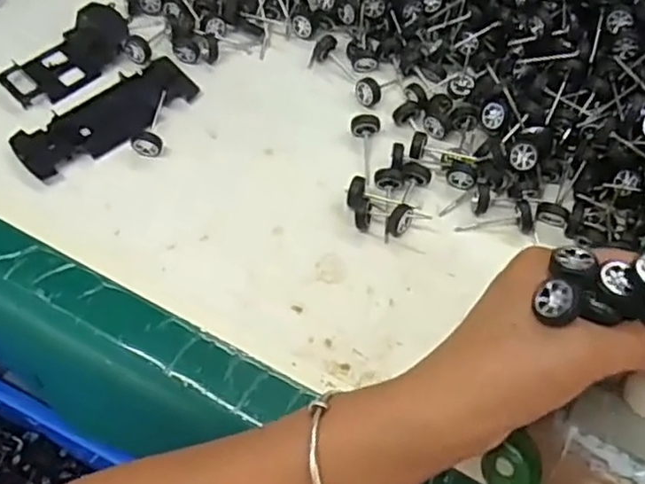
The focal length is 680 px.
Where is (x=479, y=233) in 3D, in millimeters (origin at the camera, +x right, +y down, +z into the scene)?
(100, -5, 433)

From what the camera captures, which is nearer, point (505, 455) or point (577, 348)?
point (577, 348)

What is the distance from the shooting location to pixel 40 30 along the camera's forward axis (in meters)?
0.512

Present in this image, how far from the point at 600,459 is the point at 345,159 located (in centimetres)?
24.0

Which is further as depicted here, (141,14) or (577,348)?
(141,14)

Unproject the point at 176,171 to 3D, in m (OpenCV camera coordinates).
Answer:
(-0.097, -0.047, 0.456)

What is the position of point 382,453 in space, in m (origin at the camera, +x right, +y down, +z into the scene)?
(0.024, 0.086, 0.276)

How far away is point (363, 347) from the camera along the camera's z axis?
1.288 feet

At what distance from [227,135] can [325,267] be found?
12.4 cm

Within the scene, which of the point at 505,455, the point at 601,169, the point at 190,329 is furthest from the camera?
the point at 601,169

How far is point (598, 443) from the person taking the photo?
1.086 feet

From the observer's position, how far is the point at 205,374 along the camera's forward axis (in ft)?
1.260

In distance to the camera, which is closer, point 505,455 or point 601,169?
point 505,455

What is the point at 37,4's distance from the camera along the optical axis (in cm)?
52.9

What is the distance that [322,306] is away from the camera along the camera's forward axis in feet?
1.332

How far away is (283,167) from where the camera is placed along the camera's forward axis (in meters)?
0.460

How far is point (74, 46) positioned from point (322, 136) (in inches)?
7.78

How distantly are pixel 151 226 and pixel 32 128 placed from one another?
0.370ft

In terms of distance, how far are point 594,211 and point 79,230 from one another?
0.325 metres

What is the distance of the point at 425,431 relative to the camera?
27.1 cm

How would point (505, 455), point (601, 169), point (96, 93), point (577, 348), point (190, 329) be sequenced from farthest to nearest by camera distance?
1. point (96, 93)
2. point (601, 169)
3. point (190, 329)
4. point (505, 455)
5. point (577, 348)

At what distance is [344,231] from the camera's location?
0.431 meters

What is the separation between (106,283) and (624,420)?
293 mm
